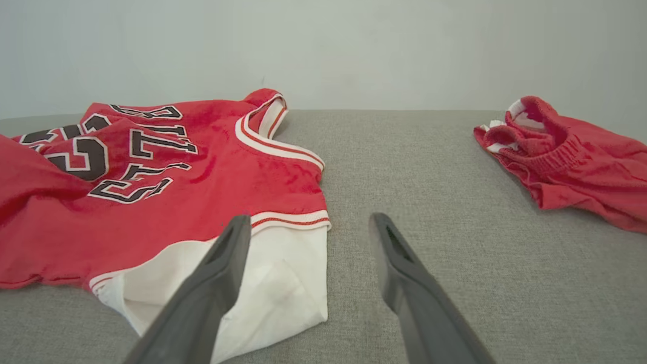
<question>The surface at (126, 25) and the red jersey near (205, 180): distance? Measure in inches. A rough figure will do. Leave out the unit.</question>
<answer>21</answer>
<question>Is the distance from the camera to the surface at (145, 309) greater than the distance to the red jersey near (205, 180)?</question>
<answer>no</answer>
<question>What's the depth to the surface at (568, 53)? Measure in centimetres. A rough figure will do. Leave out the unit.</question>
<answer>56</answer>
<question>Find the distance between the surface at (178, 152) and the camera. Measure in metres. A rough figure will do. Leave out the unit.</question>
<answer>0.30</answer>
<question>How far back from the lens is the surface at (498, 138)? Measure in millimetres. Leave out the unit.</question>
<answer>316</answer>
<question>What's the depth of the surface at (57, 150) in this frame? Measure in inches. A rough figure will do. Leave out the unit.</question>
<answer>10</answer>
